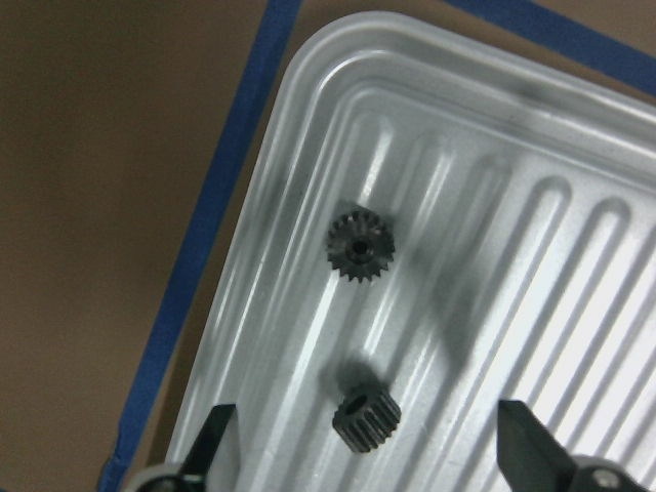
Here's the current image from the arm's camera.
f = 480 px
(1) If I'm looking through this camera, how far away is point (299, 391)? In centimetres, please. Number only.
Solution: 17.1
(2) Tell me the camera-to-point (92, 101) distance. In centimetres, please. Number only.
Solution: 15.5
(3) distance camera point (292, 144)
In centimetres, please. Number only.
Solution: 15.1
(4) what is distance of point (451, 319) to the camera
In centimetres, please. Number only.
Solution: 16.2
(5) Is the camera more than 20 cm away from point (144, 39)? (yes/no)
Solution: No.
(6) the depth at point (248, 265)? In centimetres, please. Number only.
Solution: 16.1
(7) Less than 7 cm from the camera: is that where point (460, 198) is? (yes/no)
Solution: No.
